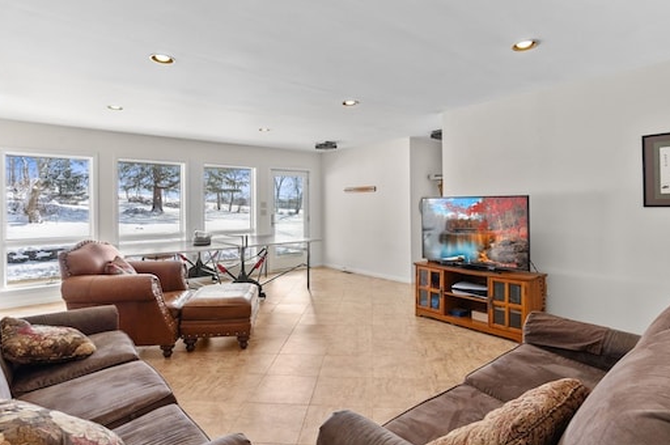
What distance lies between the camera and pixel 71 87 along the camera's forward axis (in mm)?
3270

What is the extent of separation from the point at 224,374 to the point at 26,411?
1.86 m

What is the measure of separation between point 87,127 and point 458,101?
473 centimetres

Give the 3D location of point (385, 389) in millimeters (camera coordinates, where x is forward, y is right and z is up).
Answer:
(2547, 343, -1113)

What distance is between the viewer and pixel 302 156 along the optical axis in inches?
282

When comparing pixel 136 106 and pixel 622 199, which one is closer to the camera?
pixel 622 199

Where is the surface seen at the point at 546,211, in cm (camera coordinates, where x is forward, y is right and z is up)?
(343, 198, 11)

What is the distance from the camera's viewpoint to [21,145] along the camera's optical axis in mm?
4666

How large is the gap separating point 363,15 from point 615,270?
2823mm

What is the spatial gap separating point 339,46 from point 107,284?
2.53m

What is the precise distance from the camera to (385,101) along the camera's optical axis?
12.2ft

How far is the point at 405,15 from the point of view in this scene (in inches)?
78.1

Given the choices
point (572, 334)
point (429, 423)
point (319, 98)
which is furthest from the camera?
point (319, 98)

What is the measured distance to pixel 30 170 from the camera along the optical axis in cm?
483

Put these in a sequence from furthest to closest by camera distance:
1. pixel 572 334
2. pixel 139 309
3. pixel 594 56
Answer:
pixel 139 309
pixel 594 56
pixel 572 334

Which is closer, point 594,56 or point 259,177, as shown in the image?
point 594,56

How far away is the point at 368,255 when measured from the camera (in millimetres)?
6491

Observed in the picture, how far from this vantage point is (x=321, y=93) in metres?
3.44

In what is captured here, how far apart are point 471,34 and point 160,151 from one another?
4879 millimetres

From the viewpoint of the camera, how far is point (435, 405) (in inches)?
60.3

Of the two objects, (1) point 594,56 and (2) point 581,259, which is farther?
(2) point 581,259

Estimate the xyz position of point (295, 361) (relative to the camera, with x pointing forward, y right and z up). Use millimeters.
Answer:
(3005, -310, -1093)

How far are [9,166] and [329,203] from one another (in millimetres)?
4746
